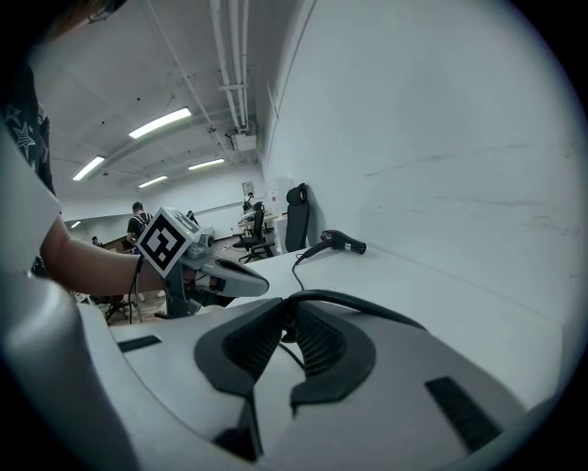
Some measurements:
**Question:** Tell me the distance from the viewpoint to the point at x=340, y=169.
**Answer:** approx. 674 mm

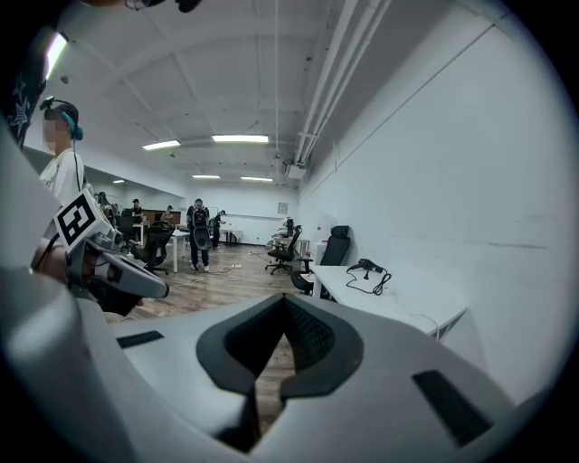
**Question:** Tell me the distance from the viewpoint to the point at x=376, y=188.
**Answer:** approx. 1185 mm

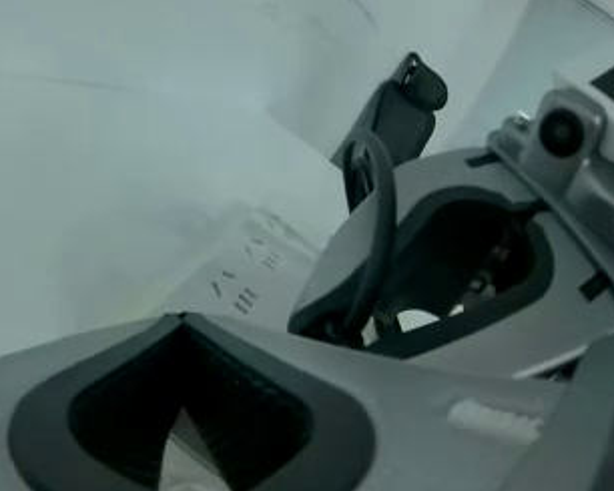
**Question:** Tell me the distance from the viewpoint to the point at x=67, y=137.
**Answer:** approx. 180 mm

